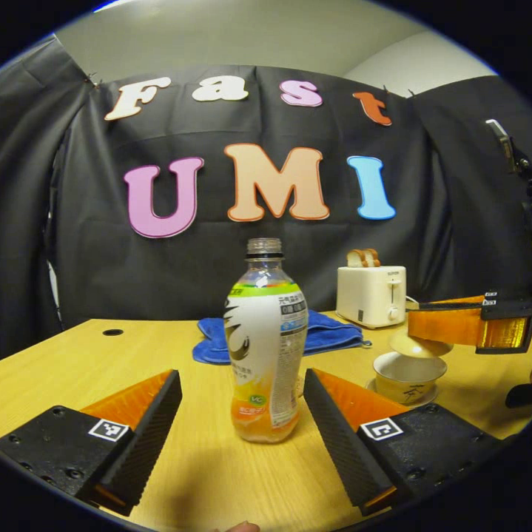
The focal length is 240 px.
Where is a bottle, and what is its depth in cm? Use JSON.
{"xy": [264, 307], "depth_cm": 15.3}
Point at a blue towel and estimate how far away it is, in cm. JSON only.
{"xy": [330, 334], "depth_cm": 43.4}
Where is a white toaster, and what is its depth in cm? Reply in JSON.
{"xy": [370, 288], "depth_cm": 49.1}
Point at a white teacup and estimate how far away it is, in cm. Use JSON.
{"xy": [402, 390], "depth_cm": 17.1}
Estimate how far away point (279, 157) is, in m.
0.725
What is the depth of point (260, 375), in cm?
15.8
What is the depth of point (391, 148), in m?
0.737
